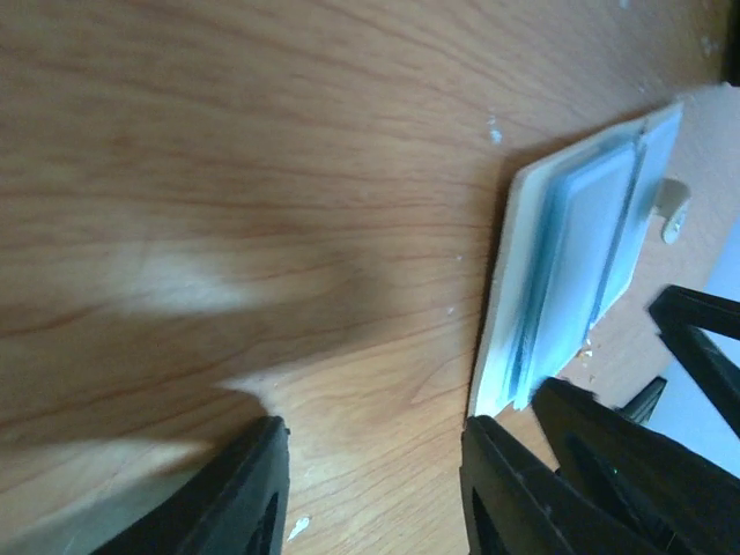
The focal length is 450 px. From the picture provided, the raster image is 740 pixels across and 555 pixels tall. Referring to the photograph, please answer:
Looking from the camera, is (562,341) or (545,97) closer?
(545,97)

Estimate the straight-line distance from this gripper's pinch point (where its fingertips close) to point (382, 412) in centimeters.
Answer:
3.1

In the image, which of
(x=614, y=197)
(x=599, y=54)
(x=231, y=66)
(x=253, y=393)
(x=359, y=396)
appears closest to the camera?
(x=231, y=66)

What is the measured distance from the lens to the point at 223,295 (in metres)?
0.076

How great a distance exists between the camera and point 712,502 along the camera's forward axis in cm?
9.5

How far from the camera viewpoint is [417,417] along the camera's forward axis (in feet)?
0.470

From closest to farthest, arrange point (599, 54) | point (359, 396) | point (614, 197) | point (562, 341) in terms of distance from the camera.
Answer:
point (359, 396) < point (599, 54) < point (614, 197) < point (562, 341)

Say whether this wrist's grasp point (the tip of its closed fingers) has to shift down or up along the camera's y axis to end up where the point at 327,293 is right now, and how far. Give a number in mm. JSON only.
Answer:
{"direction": "up", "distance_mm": 32}

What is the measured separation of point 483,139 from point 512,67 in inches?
0.73

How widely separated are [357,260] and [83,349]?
5.2cm

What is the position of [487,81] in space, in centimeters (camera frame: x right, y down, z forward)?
(2.8, -4.6, 10.6)

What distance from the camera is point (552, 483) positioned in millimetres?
64

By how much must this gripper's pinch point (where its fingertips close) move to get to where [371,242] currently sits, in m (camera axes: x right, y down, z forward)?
(0.000, -0.043, 0.002)

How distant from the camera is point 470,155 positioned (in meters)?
0.112

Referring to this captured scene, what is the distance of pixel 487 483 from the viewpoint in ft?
0.268

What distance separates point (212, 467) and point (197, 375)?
16mm

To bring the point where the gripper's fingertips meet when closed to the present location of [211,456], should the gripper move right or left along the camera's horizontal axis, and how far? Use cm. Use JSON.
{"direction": "left", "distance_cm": 3.1}

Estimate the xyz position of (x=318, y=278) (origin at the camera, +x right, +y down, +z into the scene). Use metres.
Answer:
(-0.009, 0.000, 0.090)

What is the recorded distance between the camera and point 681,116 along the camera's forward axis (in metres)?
0.227

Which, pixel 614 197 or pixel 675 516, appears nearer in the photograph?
pixel 675 516

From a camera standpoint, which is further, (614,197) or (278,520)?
(614,197)

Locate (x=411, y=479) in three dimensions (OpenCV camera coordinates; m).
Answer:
(0.016, 0.070, 0.157)

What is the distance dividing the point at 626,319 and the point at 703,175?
4.96 inches

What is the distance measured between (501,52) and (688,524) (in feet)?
0.369

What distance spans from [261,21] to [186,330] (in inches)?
1.88

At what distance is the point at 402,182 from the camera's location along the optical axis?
0.320ft

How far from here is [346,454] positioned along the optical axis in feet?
0.397
